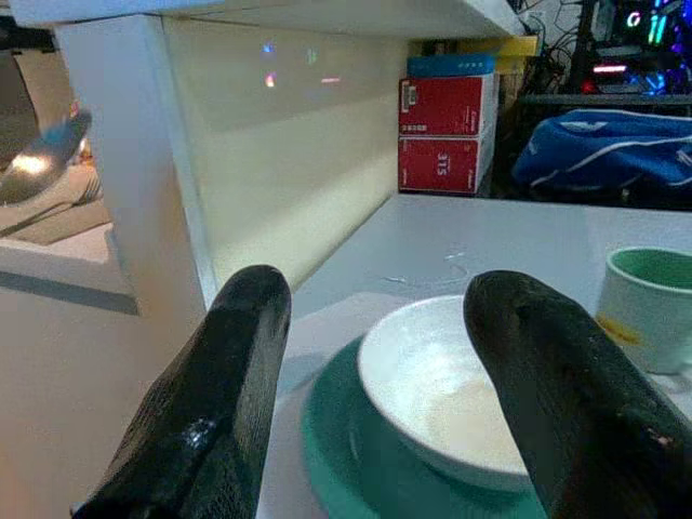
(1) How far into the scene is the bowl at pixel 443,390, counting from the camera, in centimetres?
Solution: 29.3 centimetres.
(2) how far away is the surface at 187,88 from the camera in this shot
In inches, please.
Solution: 13.1 inches.
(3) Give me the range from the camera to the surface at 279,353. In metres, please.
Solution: 0.091 metres.
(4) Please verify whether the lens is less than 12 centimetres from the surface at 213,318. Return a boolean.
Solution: True
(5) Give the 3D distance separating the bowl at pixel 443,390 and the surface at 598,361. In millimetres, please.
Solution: 243 millimetres.
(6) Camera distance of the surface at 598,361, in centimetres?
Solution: 6.4 centimetres.
